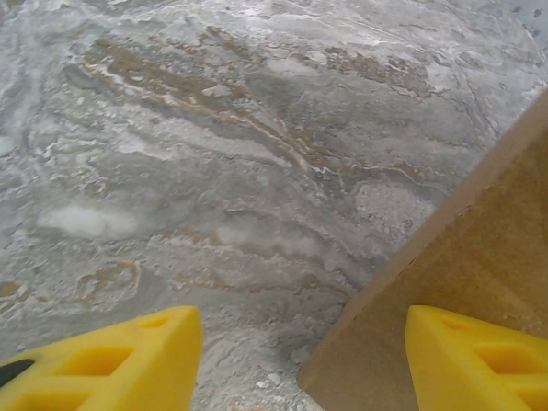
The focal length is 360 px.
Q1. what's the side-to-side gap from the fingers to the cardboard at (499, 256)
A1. right: 4.4 cm

